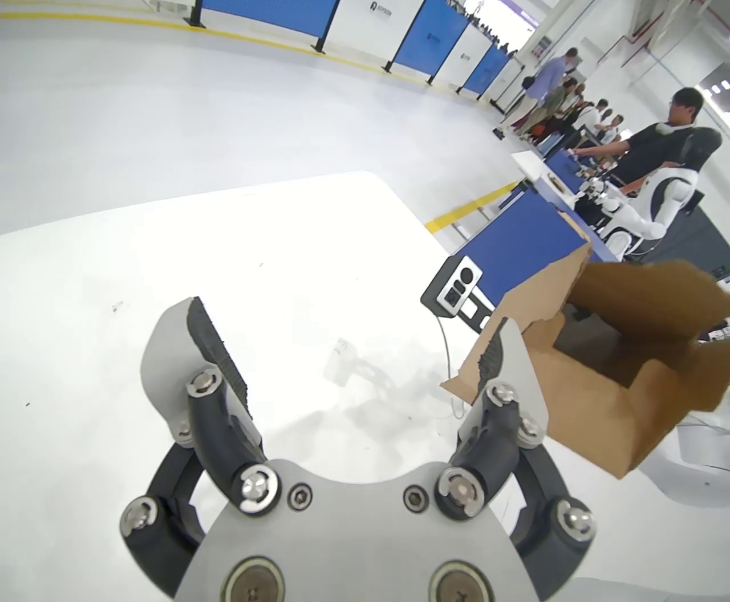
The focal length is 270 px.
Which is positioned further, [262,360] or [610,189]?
[610,189]

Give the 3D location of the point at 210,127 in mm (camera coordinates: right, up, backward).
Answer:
(-820, 1025, -1492)

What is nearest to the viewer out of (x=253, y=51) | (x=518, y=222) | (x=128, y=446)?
(x=128, y=446)

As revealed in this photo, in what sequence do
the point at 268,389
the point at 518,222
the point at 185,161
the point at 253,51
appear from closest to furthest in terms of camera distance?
the point at 268,389 → the point at 518,222 → the point at 185,161 → the point at 253,51

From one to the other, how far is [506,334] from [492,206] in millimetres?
3415

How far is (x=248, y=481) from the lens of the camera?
0.060 metres

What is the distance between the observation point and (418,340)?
1.542ft

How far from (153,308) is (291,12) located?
3509 millimetres

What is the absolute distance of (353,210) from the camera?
0.562m

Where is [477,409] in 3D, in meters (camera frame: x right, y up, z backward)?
(0.038, -0.031, -0.084)

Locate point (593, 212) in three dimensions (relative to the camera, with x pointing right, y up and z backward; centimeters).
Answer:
(177.6, 71.2, -192.9)

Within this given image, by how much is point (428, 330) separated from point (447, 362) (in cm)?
6.4

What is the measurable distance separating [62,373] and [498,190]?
4035 millimetres

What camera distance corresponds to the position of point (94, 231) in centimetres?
30.7

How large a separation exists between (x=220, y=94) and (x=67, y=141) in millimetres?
989

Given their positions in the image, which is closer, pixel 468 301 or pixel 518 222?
pixel 468 301

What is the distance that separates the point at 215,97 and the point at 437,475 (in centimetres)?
228.2

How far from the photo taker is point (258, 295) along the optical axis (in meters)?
0.370

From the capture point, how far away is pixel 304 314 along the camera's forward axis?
38.9 cm

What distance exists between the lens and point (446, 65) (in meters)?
4.249

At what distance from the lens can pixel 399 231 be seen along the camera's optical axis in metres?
0.605

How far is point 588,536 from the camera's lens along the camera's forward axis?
0.188 feet

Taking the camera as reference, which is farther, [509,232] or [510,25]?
[510,25]
